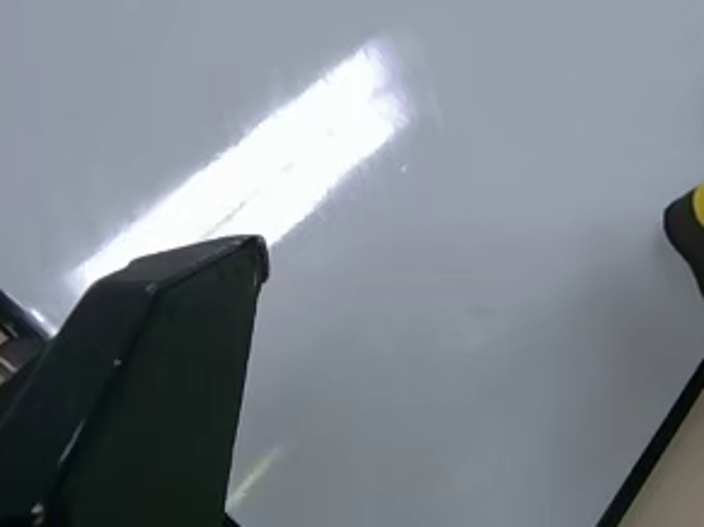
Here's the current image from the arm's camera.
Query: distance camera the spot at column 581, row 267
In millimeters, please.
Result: 259 mm.
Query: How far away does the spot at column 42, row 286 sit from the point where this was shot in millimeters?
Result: 202 mm.
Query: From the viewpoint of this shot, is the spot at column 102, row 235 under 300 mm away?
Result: Yes.
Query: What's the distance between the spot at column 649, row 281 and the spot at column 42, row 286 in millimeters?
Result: 157 mm.
